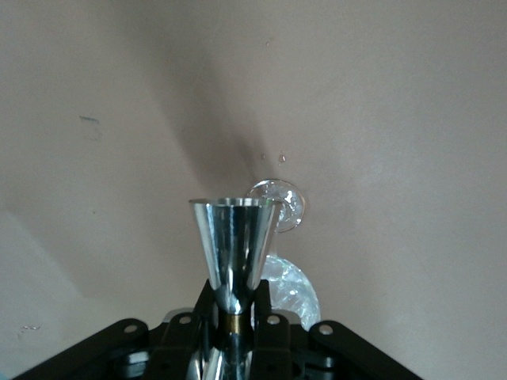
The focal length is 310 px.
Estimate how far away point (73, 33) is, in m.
0.268
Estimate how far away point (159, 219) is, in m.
0.368
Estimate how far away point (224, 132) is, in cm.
30.2
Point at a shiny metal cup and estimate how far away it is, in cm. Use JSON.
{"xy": [236, 226], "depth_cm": 11.9}
